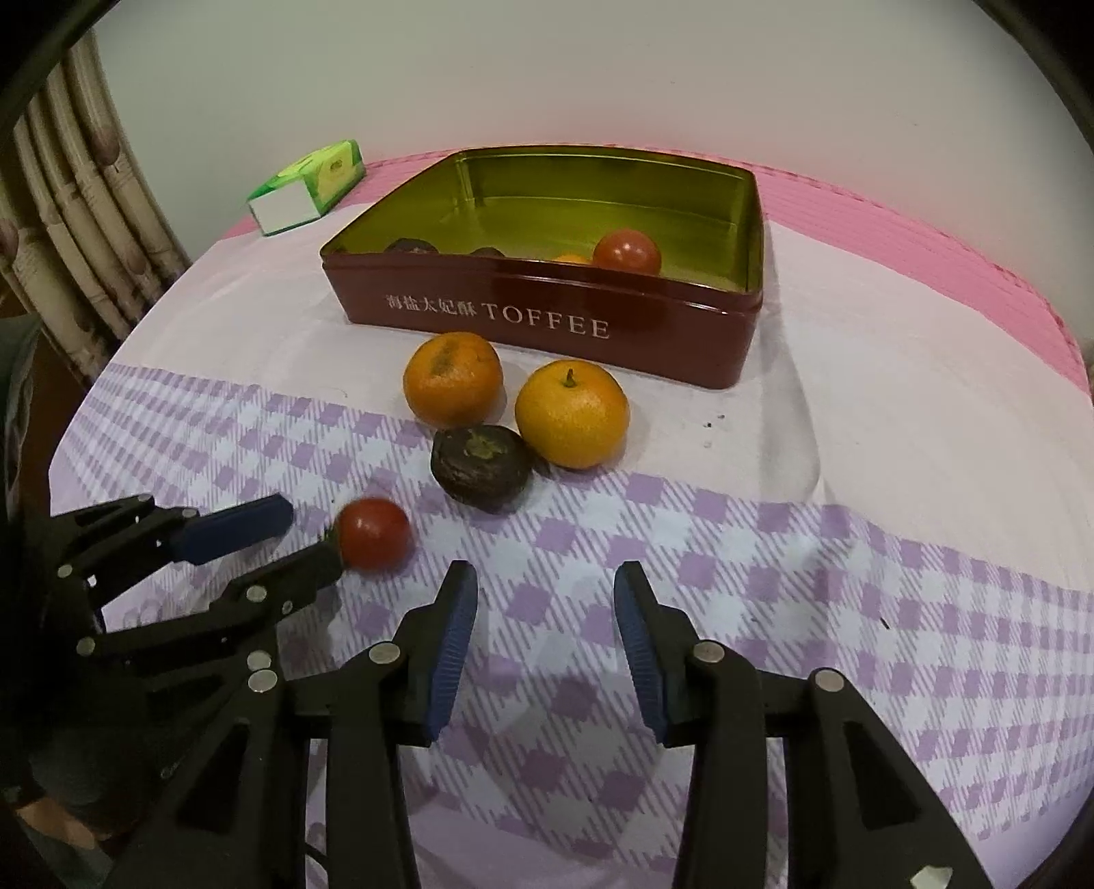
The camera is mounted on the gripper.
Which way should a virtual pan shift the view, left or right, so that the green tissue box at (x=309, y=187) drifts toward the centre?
left
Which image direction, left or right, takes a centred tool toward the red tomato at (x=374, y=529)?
left
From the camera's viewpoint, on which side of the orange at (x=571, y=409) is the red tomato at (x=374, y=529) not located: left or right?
right
